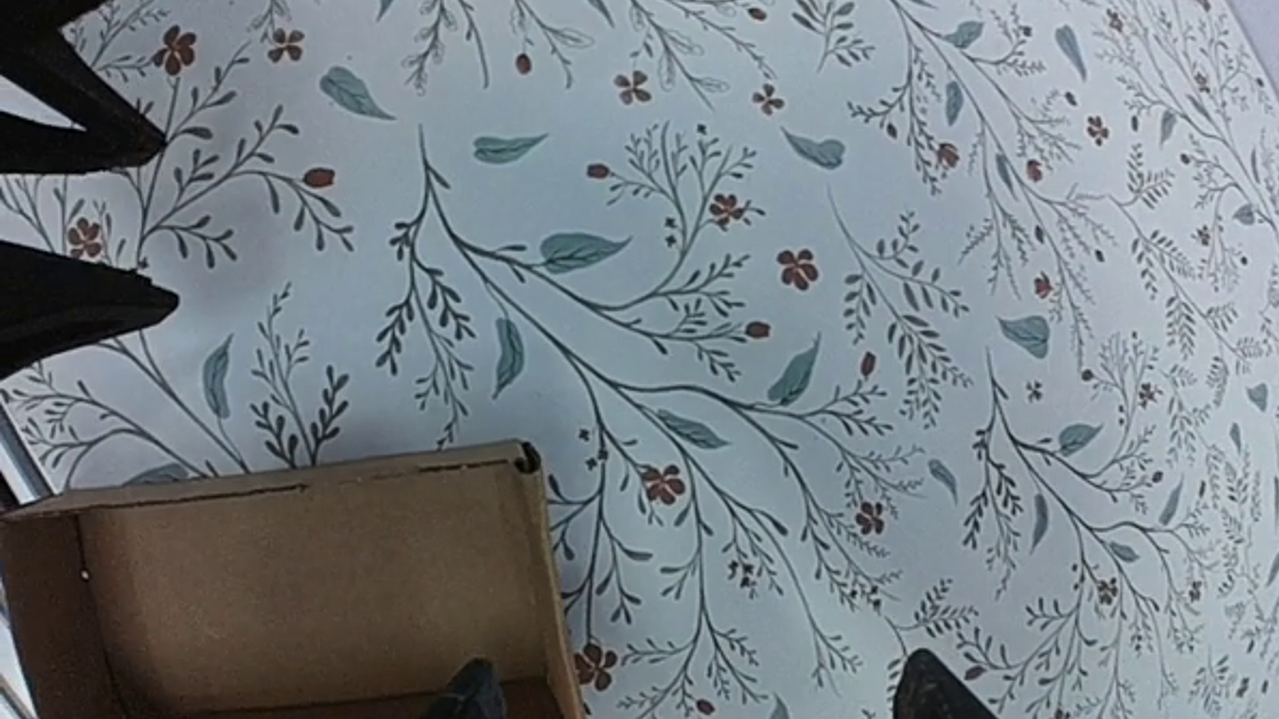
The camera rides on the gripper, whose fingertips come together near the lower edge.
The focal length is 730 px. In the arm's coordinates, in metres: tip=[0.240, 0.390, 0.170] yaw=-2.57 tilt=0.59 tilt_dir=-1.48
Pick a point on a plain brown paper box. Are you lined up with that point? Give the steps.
Plain brown paper box: pixel (237, 640)
Where the gripper would land: (561, 506)
Offset right in the image ~ -0.123 m
Offset up in the image ~ -0.048 m
Image right, in the arm's axes = (cos(yaw), sin(yaw)) = (cos(-2.57), sin(-2.57)) = (-0.841, -0.541)
Image up, in the arm's axes = (-sin(yaw), cos(yaw)) = (0.541, -0.841)
Move = offset right * image right + offset up * image up = -0.123 * (-0.841, -0.541) + (-0.048) * (0.541, -0.841) = (0.077, 0.107) m
Goal = tip + move = (0.240, 0.390) + (0.077, 0.107) = (0.317, 0.497) m
Distance to move = sqrt(0.077**2 + 0.107**2) = 0.132 m
Lined up (within 0.02 m)? 0.132 >= 0.02, so no
